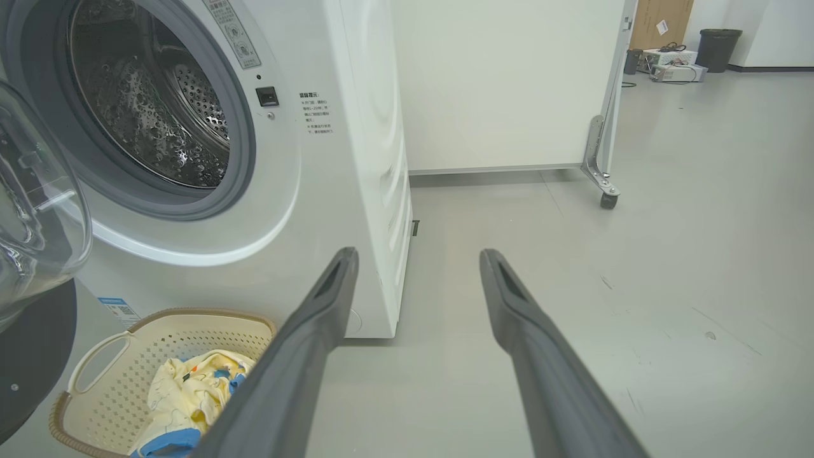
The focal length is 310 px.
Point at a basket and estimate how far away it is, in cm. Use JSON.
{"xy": [100, 414], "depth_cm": 45.3}
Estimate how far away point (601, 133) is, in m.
0.968
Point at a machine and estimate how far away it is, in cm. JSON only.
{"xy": [201, 62], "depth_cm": 33.8}
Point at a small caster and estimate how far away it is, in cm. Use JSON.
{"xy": [608, 199], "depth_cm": 92.2}
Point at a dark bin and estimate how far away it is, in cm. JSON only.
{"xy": [719, 39], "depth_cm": 215.6}
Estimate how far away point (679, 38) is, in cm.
235.9
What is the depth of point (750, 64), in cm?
219.0
